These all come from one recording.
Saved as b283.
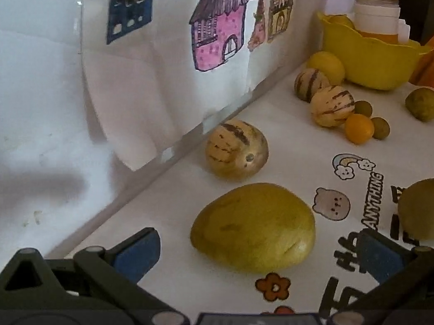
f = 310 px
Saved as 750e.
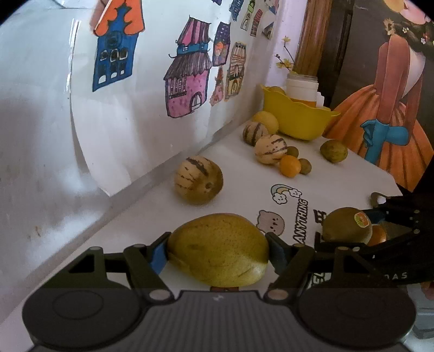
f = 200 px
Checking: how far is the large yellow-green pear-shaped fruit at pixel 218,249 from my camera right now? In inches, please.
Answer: about 4.6 inches
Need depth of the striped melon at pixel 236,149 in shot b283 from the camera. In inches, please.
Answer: about 9.1 inches
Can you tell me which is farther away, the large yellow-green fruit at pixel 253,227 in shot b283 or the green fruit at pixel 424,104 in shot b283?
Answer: the green fruit
